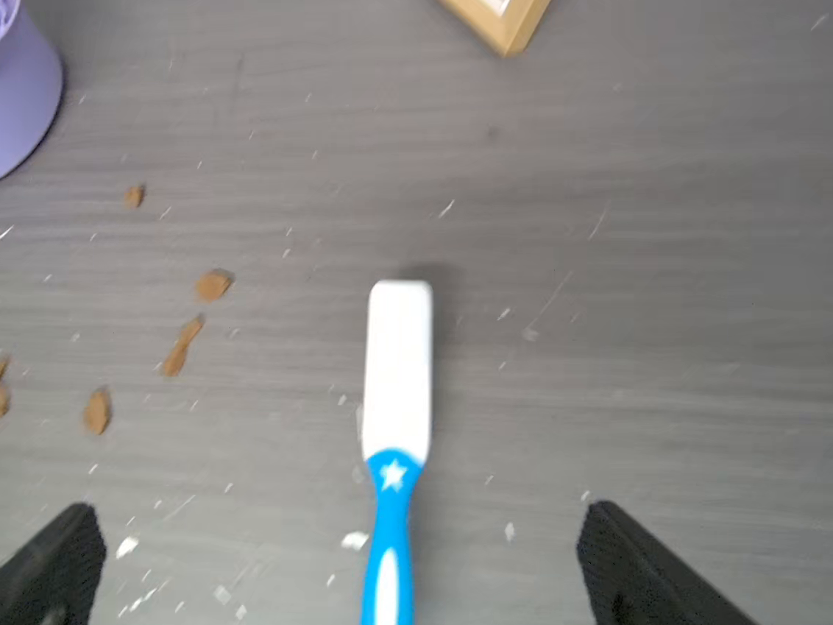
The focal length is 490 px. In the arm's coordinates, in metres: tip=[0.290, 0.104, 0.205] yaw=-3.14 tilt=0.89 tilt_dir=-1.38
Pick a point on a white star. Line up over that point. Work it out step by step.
White star: at (392, 470)
Going straight down, the gripper lands at: (431, 494)
Gap right in the picture ≈ -0.014 m
Gap up in the picture ≈ 0.011 m
Picture right, in the arm's axes = (cos(yaw), sin(yaw)) = (cos(-3.14), sin(-3.14)) = (-1.000, -0.002)
Picture up, in the arm's axes = (-sin(yaw), cos(yaw)) = (0.002, -1.000)
Move = gap right · picture right + gap up · picture up = -0.014 · (-1.000, -0.002) + 0.011 · (0.002, -1.000) = (0.014, -0.011) m
Target = tip + move = (0.290, 0.104) + (0.014, -0.011) = (0.304, 0.093) m
Length of the move = √(0.014² + (-0.011)²) = 0.018 m
Lined up before the move (within 0.02 m)? 0.018 < 0.02, so yes
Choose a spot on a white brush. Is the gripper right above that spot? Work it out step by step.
White brush: at (402, 301)
Going straight down, the gripper lands at: (431, 494)
Gap right in the picture ≈ -0.007 m
Gap up in the picture ≈ 0.088 m
Picture right, in the arm's axes = (cos(yaw), sin(yaw)) = (cos(-3.14), sin(-3.14)) = (-1.000, -0.002)
Picture up, in the arm's axes = (-sin(yaw), cos(yaw)) = (0.002, -1.000)
Move = gap right · picture right + gap up · picture up = -0.007 · (-1.000, -0.002) + 0.088 · (0.002, -1.000) = (0.007, -0.088) m
Target = tip + move = (0.290, 0.104) + (0.007, -0.088) = (0.297, 0.016) m
Length of the move = √(0.007² + (-0.088)²) = 0.088 m
Lined up (within 0.02 m)? 0.088 ≥ 0.02, so no
